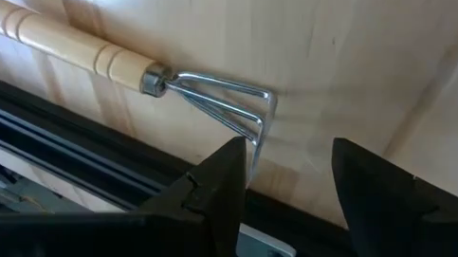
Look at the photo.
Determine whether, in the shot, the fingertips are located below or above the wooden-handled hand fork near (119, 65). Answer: Below
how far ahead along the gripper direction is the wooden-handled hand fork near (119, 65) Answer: Approximately 1.6 inches
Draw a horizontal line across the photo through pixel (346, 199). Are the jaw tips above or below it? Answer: Above
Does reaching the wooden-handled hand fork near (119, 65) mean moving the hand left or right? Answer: Left
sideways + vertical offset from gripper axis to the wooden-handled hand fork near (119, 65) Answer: Left by 3.0 inches, up by 0.8 inches
